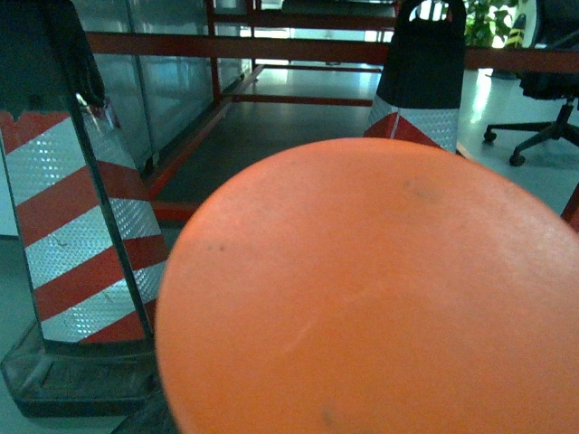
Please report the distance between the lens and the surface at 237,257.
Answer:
approx. 3.0 in
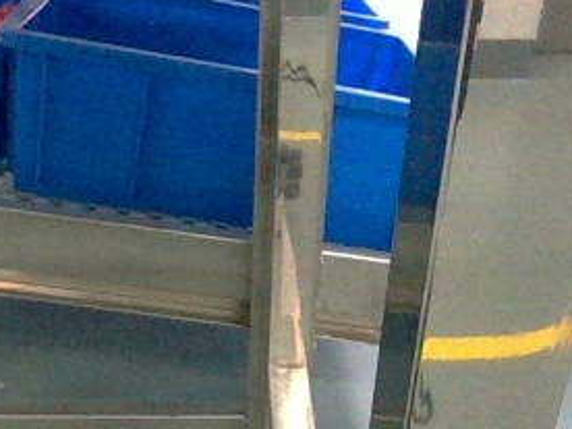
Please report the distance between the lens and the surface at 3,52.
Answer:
approx. 32.4 in
